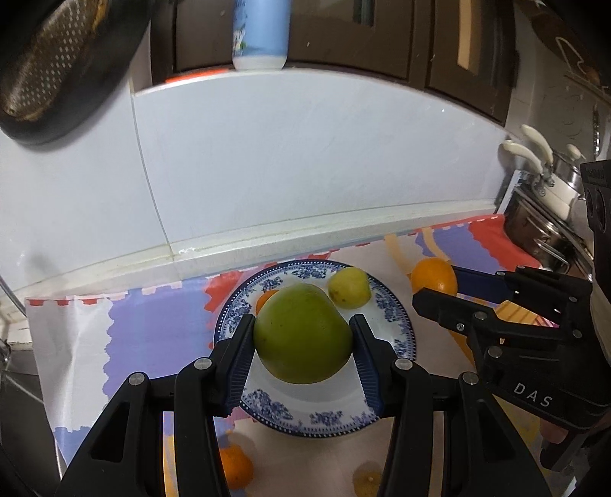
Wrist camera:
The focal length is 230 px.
Prompt: How wide is the green fruit from the gripper's point of view?
a: 3.9 cm b: 2.3 cm
Response: a

Prompt: Quick one: depth of the green fruit?
a: 5.9 cm b: 18.1 cm c: 8.6 cm d: 12.5 cm
Response: c

